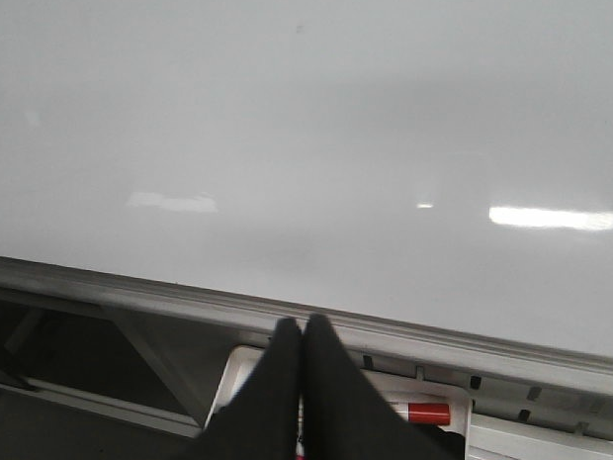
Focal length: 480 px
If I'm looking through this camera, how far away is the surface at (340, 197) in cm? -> 25.2
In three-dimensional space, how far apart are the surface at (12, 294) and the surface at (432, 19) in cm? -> 31.1
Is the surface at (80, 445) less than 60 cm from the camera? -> No.
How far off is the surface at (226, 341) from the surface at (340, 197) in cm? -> 23.2
